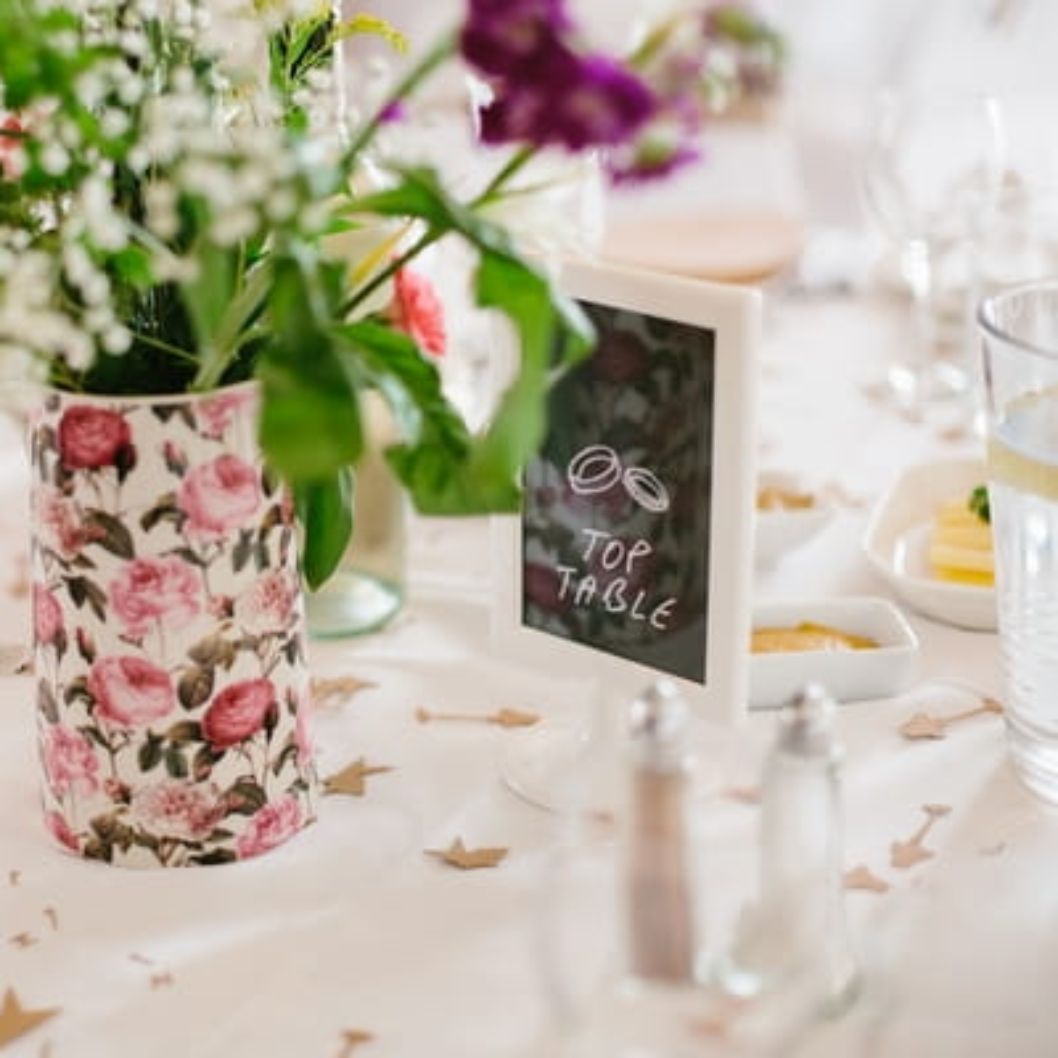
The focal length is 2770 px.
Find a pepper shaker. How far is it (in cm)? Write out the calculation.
Position in the image: (659, 839)
Opposite edges: (657, 683), (662, 982)
Span in pixels = √((662 - 657)² + (982 - 683)²) = 299 px
True span ≈ 9.2 cm
Distance = focal length × true span / span in pixels = 2770 × 9.2 / 299 = 85.2 cm
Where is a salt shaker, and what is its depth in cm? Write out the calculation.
Position in the image: (800, 860)
Opposite edges: (797, 977), (808, 686)
Span in pixels = √((808 - 797)² + (977 - 686)²) = 291 px
True span ≈ 9.5 cm
Distance = focal length × true span / span in pixels = 2770 × 9.5 / 291 = 90.4 cm
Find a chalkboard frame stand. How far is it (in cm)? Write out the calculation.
Position in the image: (723, 517)
Opposite edges: (628, 696), (702, 284)
Span in pixels = √((702 - 628)² + (696 - 284)²) = 419 px
True span ≈ 15.5 cm
Distance = focal length × true span / span in pixels = 2770 × 15.5 / 419 = 102.5 cm
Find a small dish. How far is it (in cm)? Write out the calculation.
Position in the image: (913, 540)
Opposite edges: (911, 469), (945, 622)
Span in pixels = √((945 - 911)² + (622 - 469)²) = 157 px
True span ≈ 7.3 cm
Distance = focal length × true span / span in pixels = 2770 × 7.3 / 157 = 128.8 cm
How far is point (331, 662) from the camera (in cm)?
123.7
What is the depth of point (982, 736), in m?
1.129
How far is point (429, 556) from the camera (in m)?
1.345
